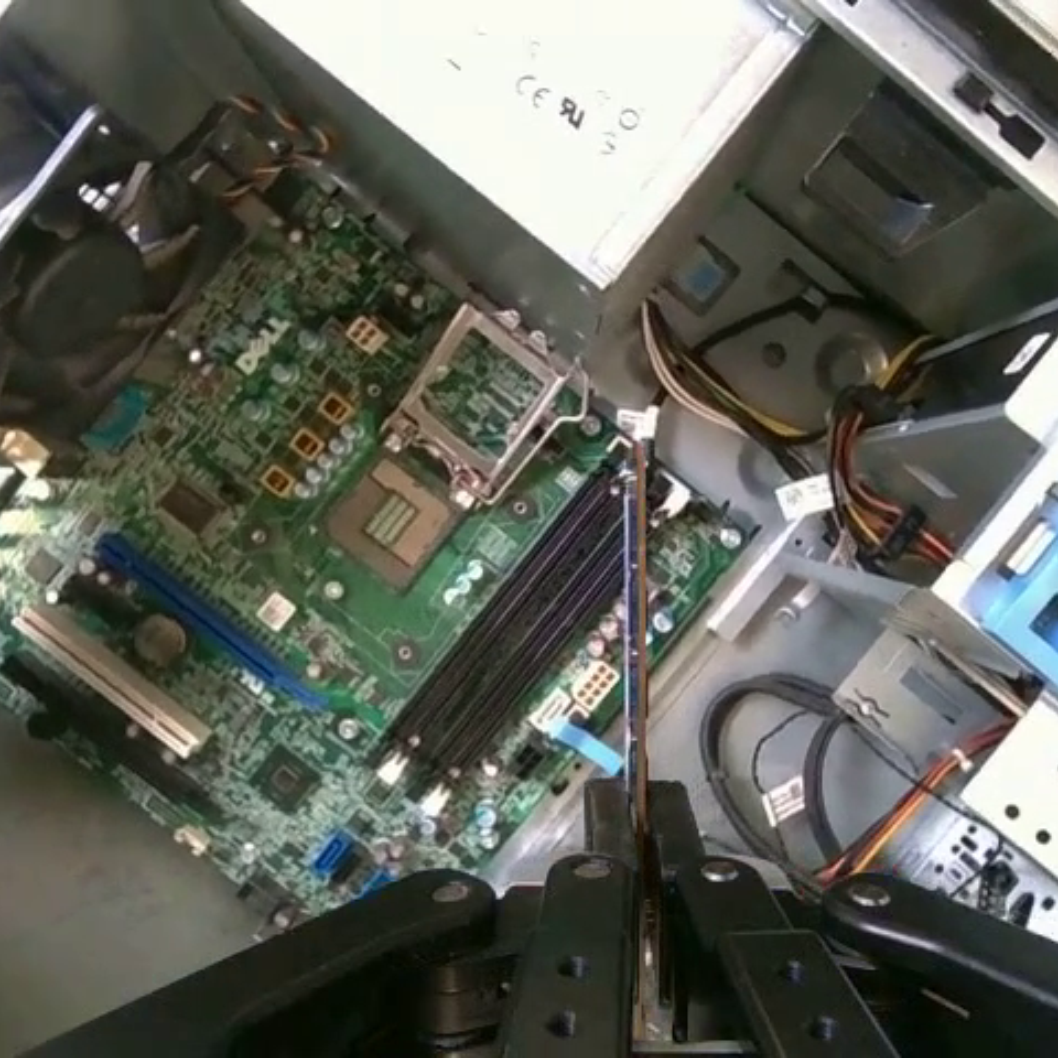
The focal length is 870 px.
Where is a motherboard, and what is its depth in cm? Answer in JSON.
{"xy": [307, 605], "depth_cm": 35.1}
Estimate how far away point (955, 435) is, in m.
0.24
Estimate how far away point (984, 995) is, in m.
0.09
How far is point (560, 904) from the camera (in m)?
0.10
